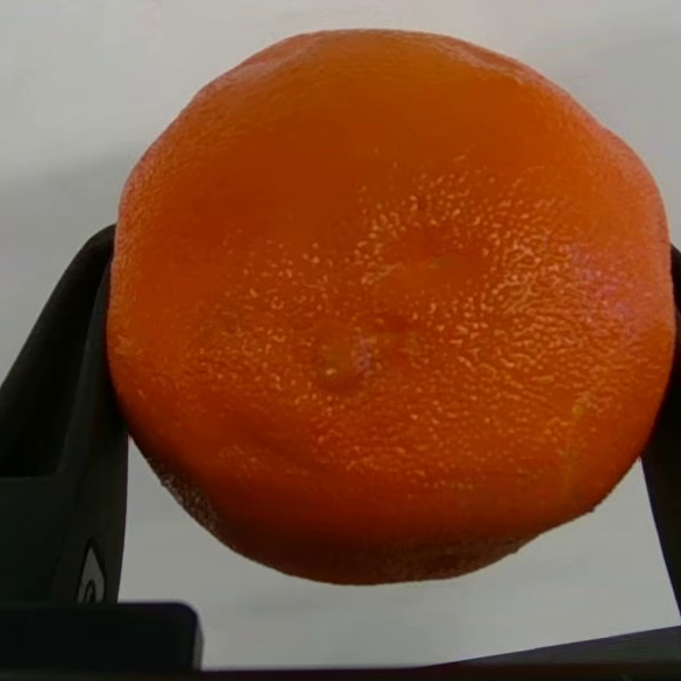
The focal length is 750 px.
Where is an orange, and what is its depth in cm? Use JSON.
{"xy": [390, 292], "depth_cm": 7.2}
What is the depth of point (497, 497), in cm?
7.3
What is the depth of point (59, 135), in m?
0.21
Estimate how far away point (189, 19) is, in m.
0.20
